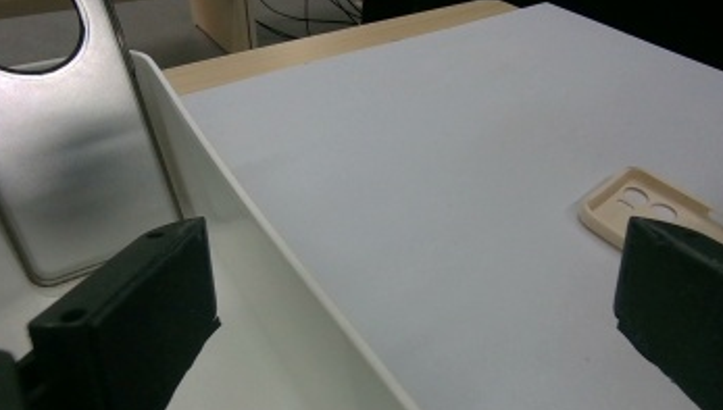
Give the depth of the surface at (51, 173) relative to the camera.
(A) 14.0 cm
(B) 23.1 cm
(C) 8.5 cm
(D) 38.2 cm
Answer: (B)
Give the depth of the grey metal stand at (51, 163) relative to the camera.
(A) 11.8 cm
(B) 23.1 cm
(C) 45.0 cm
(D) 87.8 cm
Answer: (B)
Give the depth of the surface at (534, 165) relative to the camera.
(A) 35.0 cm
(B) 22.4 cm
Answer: (A)
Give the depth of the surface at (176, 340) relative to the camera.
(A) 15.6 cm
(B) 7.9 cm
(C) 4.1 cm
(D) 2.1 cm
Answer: (B)
